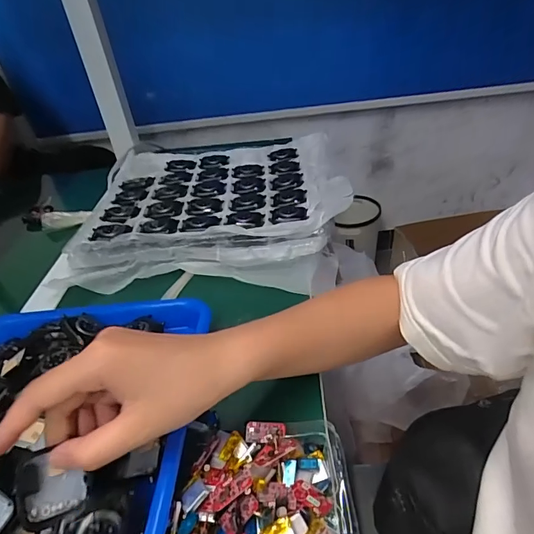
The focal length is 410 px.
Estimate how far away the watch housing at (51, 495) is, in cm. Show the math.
Opposite edges: (46, 448), (46, 528)
True size ≈ 4.7 cm
Apparent size = 528 − 448 = 80 px
Distance from the camera = focal length × true size / apparent size = 410 × 4.7 / 80 = 24.1 cm
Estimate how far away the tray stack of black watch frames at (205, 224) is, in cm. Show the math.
Opposite edges: (93, 209), (344, 211)
True size ≈ 33.1 cm
Apparent size = √((344 − 93)² + (211 − 209)²) = 251 px
Distance from the camera = focal length × true size / apparent size = 410 × 33.1 / 251 = 54.1 cm
